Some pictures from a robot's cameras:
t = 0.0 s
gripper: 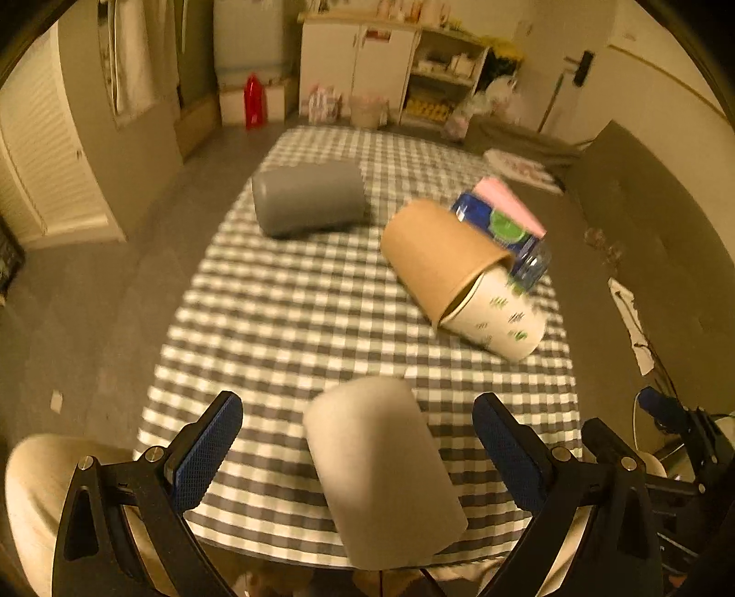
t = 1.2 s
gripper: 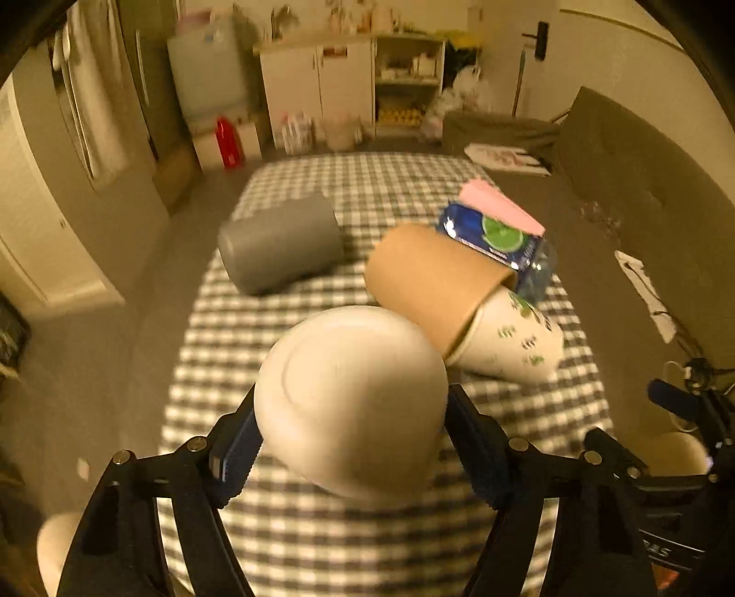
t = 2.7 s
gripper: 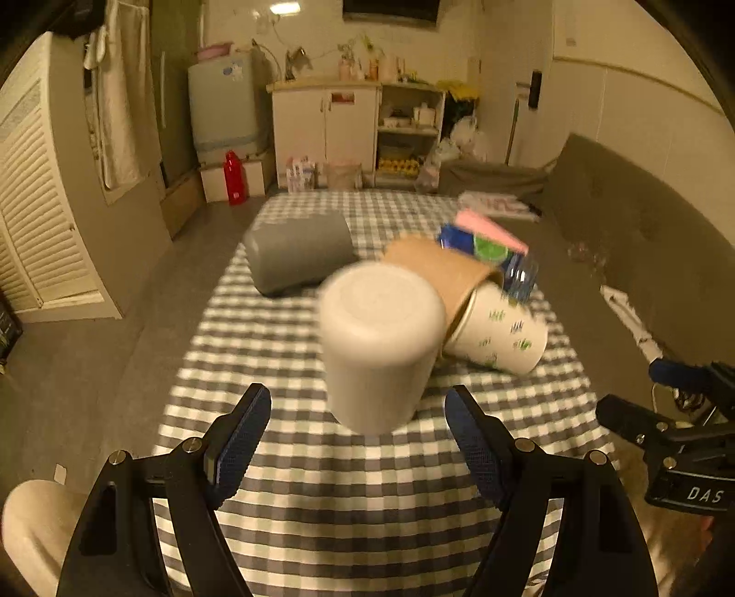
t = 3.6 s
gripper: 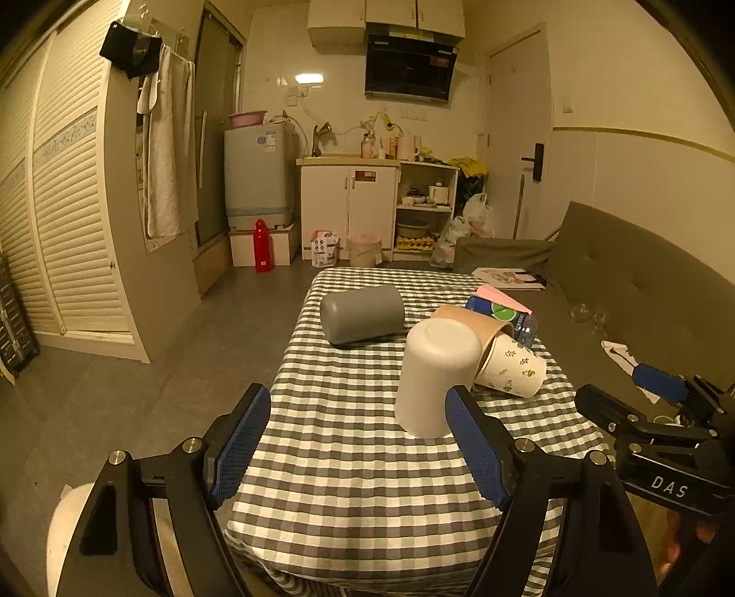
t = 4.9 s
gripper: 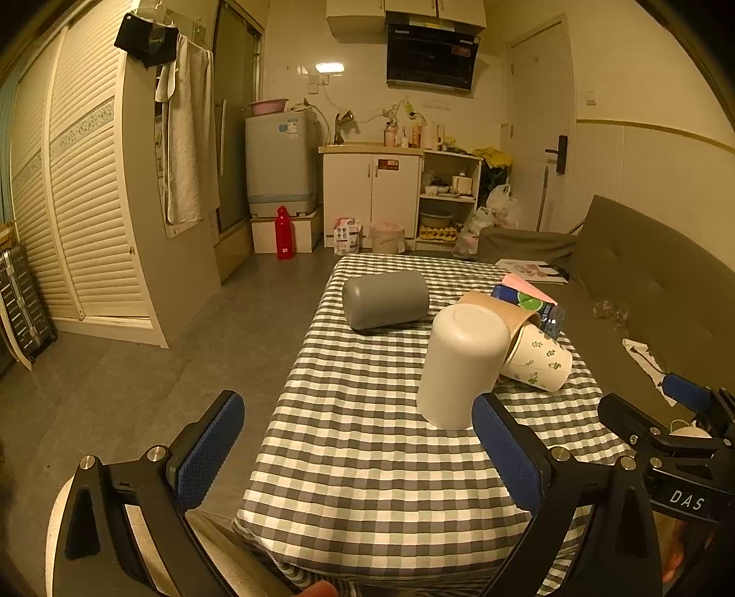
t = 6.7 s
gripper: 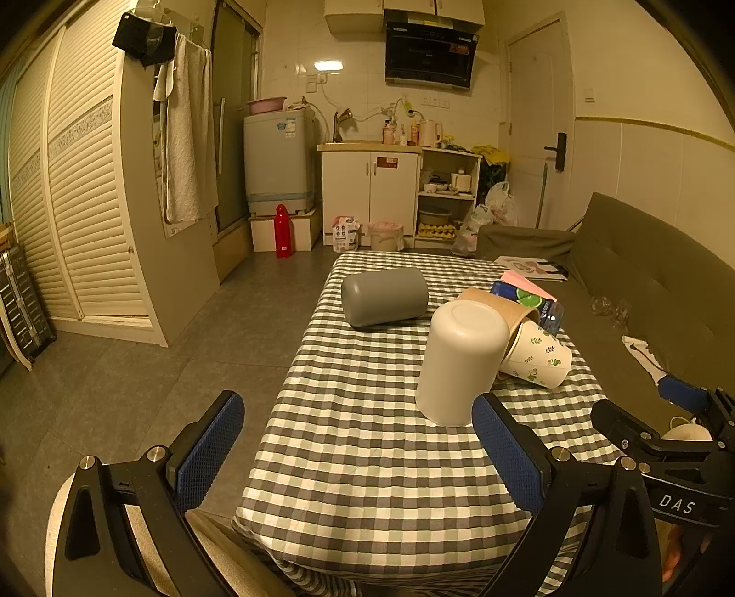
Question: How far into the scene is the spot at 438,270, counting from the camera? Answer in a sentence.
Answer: The range from the camera to the spot at 438,270 is 0.548 meters.

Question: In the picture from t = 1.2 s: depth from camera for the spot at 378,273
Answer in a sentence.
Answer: The camera is separated from the spot at 378,273 by 0.199 meters.

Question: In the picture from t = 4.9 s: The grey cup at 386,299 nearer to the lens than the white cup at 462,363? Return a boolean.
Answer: false

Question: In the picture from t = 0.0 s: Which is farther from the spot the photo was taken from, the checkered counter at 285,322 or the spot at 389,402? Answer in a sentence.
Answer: From the camera's viewpoint, the farther of the checkered counter at 285,322 and the spot at 389,402 is the checkered counter at 285,322.

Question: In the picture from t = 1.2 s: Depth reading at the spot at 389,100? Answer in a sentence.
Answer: The spot at 389,100 sits 1.564 meters from the camera.

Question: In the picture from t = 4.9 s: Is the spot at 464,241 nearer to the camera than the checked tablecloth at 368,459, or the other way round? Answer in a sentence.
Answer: The nearer to the camera, of the checked tablecloth at 368,459 and the spot at 464,241, is the checked tablecloth at 368,459.

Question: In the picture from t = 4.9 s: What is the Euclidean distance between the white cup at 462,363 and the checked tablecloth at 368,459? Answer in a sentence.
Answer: The distance from the white cup at 462,363 to the checked tablecloth at 368,459 is 0.110 meters.

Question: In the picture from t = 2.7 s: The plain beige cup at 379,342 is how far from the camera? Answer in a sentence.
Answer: From the lens, the plain beige cup at 379,342 is about 0.124 meters away.

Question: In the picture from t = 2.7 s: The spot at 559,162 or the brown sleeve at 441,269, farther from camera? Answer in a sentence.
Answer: As for the spot at 559,162 and the brown sleeve at 441,269, the farther away is the spot at 559,162.

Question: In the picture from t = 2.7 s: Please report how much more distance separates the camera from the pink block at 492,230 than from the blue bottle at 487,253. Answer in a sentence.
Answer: The additional distance from the camera to the pink block at 492,230, beyond the blue bottle at 487,253, is 0.050 meters.

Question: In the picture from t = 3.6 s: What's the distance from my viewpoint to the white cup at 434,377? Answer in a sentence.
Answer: The camera is separated from the white cup at 434,377 by 0.217 meters.

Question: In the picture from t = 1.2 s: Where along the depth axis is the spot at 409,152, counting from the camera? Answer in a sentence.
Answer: The z-distance from the camera to the spot at 409,152 is 1.533 meters.

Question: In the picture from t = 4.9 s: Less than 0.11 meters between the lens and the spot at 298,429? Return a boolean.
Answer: false

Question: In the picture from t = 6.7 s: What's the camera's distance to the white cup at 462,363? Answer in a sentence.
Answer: The white cup at 462,363 lies at roughly 0.203 meters from the camera.

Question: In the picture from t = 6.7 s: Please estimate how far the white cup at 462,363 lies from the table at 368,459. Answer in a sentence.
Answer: A straight line from the white cup at 462,363 to the table at 368,459 would be 0.109 meters long.

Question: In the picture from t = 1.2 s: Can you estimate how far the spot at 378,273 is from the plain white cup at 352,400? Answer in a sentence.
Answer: Measured point to point, the plain white cup at 352,400 and the spot at 378,273 are 0.129 meters apart.

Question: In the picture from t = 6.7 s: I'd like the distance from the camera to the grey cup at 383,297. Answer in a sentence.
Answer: Measured from the camera, the grey cup at 383,297 is 0.346 meters away.

